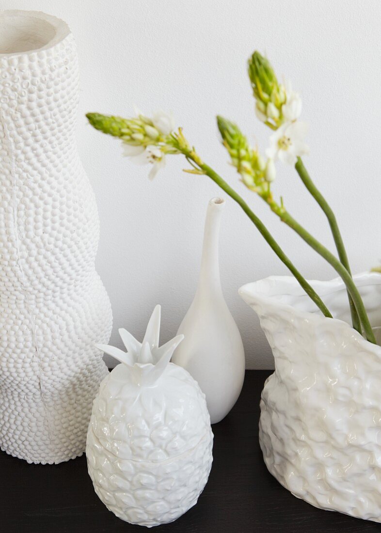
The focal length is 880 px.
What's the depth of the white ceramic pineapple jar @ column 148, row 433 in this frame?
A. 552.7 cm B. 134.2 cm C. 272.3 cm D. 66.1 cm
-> D.
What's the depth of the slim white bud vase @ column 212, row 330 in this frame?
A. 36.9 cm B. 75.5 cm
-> B.
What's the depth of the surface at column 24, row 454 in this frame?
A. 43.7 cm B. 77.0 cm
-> B.
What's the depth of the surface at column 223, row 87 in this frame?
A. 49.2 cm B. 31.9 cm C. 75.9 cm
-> C.
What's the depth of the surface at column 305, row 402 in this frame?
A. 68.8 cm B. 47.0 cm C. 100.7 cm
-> A.
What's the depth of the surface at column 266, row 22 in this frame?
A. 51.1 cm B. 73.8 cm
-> B.
